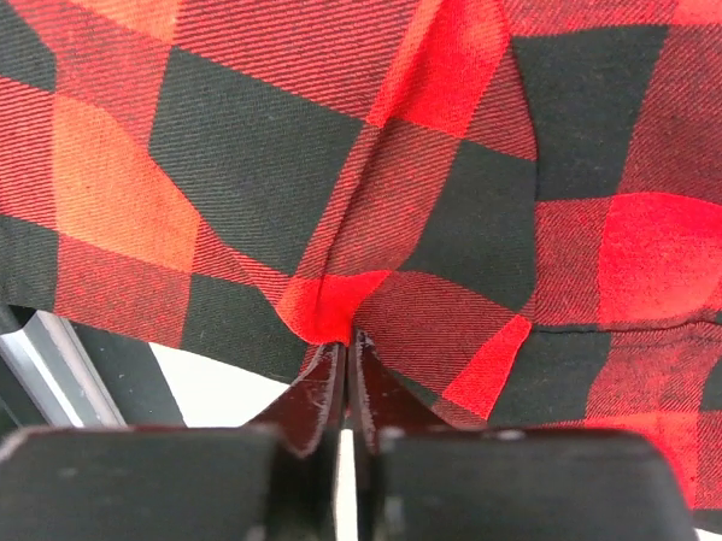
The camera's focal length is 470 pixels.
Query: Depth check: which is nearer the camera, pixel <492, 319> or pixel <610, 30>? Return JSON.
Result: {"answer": "pixel <610, 30>"}
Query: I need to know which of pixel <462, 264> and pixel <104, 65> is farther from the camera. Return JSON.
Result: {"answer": "pixel <462, 264>"}
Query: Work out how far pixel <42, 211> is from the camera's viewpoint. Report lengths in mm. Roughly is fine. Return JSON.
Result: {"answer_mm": 124}
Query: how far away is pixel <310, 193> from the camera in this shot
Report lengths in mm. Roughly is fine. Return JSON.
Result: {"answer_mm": 112}
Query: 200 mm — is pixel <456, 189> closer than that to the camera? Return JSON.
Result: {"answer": true}
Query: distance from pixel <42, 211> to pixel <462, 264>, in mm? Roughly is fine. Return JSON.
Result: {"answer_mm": 113}
